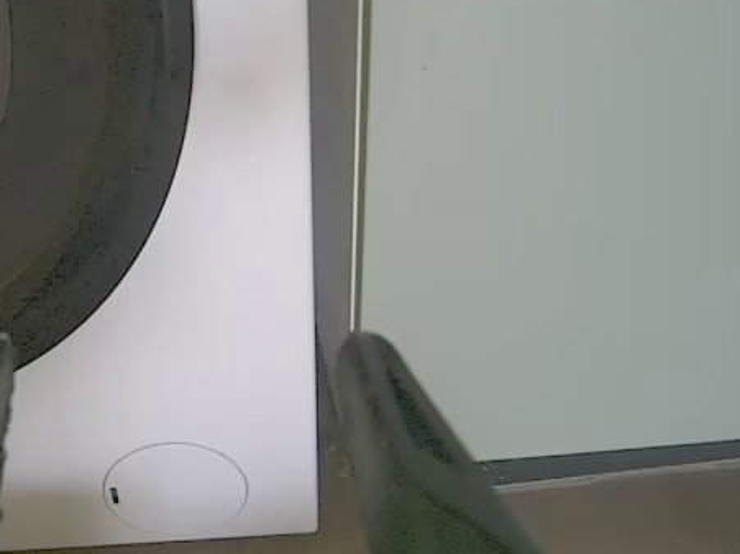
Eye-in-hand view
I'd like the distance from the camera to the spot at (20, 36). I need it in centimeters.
38.7 cm
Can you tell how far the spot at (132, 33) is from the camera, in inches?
15.1 in
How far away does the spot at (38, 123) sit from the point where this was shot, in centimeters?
40.8 cm
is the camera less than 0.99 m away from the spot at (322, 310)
Yep
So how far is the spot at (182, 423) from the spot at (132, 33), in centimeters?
30.4 cm
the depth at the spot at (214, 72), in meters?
0.444 m
